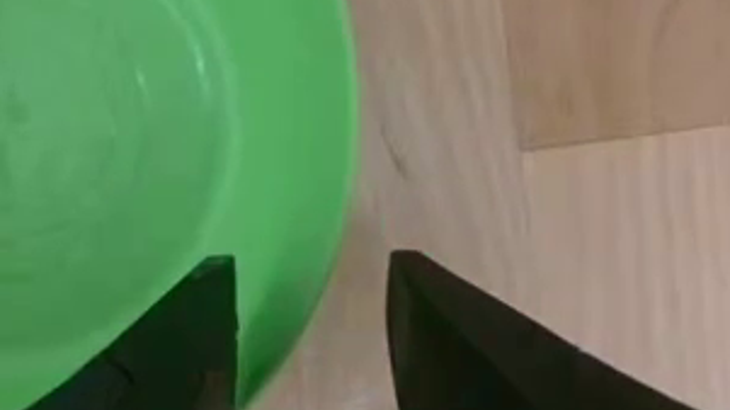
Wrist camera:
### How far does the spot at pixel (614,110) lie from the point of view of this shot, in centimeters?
15.3

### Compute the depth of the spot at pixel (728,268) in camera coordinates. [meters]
0.158

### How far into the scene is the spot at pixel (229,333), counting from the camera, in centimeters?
8.5

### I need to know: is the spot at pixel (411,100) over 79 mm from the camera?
yes

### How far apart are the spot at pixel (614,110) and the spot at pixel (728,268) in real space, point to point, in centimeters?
3.6

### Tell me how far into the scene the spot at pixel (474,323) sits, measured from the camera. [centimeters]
8.5

